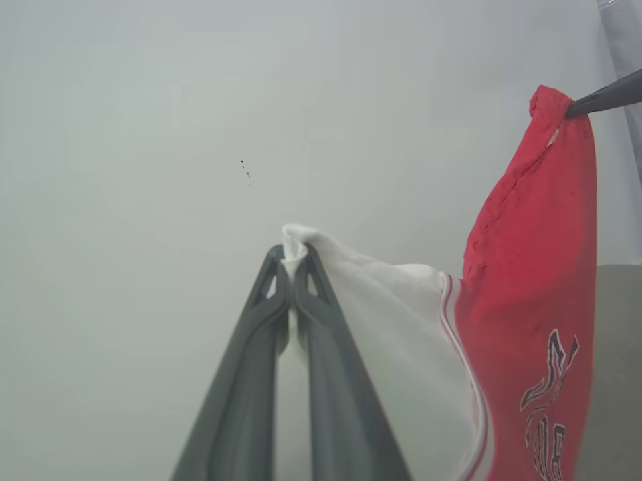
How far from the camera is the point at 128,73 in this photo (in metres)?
0.539

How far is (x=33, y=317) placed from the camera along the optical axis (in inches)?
20.84

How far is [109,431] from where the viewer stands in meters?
0.587

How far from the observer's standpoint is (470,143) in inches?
30.42

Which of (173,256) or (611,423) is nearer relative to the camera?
(611,423)

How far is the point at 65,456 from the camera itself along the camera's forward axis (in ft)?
1.860

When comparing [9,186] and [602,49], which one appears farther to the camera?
[602,49]

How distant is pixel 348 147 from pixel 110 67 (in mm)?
455

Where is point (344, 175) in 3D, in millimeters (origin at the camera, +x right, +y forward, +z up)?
(48, 681, 136)

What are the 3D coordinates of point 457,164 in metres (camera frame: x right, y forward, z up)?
(0.317, 0.766, 0.177)

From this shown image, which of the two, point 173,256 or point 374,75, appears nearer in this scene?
point 173,256

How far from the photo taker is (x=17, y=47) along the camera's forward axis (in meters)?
0.446

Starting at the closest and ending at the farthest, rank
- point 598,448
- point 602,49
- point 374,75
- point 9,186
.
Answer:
point 598,448
point 9,186
point 374,75
point 602,49

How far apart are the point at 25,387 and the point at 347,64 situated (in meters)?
0.847

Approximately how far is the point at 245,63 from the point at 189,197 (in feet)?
0.895

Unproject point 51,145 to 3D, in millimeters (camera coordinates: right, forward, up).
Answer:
(-446, 512, 157)

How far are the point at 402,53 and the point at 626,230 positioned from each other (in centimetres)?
88.3

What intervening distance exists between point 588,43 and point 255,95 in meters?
0.896

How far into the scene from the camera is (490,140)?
0.791 metres

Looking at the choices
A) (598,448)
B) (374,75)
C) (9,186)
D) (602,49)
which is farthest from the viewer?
(602,49)

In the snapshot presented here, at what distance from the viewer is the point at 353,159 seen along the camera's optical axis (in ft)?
2.244

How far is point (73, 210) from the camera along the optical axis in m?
0.534

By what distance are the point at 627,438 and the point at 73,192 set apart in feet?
2.804
